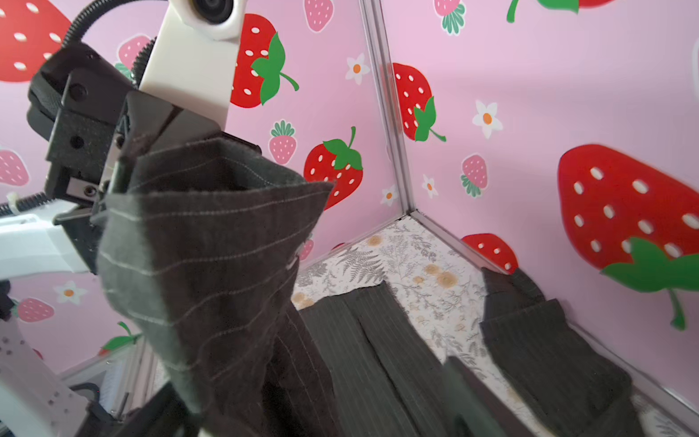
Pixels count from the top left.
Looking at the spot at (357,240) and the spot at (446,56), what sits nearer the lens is the spot at (446,56).
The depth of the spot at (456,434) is 90 mm.
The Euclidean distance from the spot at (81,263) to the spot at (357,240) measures 672 mm.
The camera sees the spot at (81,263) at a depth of 243 mm.
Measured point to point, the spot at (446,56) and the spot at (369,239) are 435 mm apart.
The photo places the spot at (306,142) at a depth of 713 mm.
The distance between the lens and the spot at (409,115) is 717 mm.
